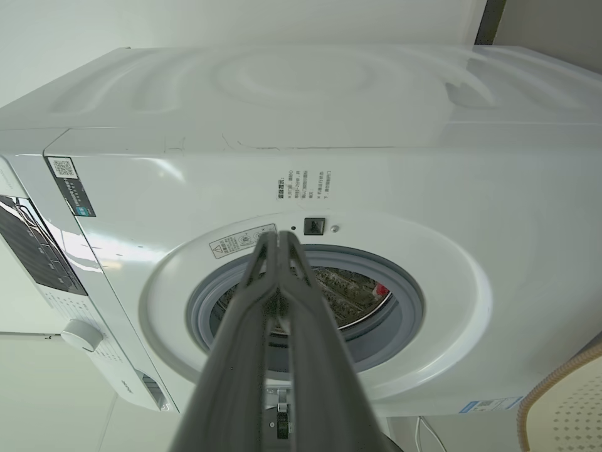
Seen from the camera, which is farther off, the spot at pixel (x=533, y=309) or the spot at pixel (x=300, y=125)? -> spot at pixel (x=533, y=309)
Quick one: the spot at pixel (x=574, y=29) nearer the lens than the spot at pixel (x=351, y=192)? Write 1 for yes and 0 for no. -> 0
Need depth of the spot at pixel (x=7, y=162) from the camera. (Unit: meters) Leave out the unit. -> 0.251
